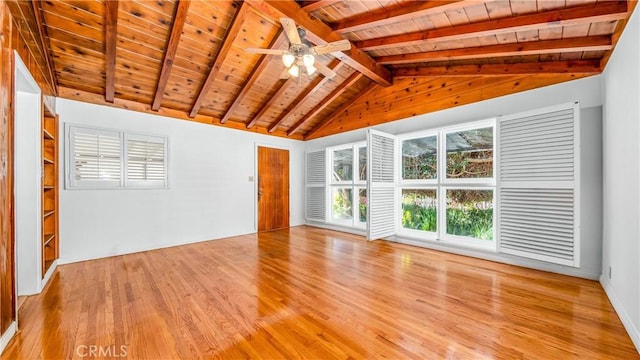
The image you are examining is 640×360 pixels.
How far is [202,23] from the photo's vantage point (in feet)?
10.0

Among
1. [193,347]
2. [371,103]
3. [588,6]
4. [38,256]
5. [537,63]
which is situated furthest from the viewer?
[371,103]

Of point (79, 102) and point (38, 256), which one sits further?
point (79, 102)

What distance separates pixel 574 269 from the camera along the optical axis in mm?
2979

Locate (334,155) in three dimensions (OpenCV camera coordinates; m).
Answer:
(0.37, -0.62, 6.30)

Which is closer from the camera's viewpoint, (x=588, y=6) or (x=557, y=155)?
(x=588, y=6)

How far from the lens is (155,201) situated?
4.50 meters

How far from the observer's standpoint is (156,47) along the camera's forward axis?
3295mm

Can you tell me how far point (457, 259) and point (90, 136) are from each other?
5.96m

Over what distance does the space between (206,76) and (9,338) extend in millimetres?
3612

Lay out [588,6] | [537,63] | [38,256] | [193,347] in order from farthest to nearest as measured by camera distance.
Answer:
[537,63], [38,256], [588,6], [193,347]

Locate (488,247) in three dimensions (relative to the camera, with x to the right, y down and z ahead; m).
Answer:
(2.48, 0.99, 3.65)

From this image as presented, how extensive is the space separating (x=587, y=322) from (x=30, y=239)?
532 centimetres

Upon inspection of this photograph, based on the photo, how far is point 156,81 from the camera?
393 cm

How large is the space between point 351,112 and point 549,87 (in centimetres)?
338

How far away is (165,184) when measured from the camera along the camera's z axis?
462 cm

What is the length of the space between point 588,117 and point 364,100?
3.48m

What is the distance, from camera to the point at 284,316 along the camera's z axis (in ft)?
7.20

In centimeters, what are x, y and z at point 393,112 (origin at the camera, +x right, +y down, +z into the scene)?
(144, -132, 487)

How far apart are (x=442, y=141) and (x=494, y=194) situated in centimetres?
114

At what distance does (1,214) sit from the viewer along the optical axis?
1.81 m

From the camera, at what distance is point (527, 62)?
3309 millimetres
